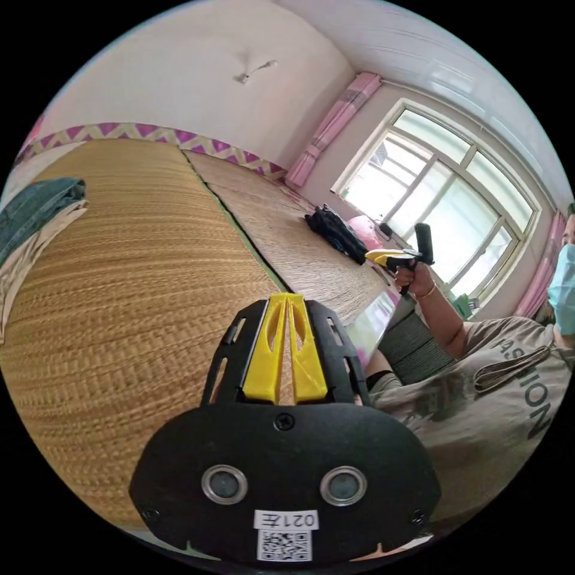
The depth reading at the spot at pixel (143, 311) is 231 mm.
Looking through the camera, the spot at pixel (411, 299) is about 1855 mm away.
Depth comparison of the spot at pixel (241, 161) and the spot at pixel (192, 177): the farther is the spot at pixel (241, 161).
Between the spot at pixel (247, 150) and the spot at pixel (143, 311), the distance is 3013 mm.
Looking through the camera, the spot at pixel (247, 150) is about 2097 mm away.
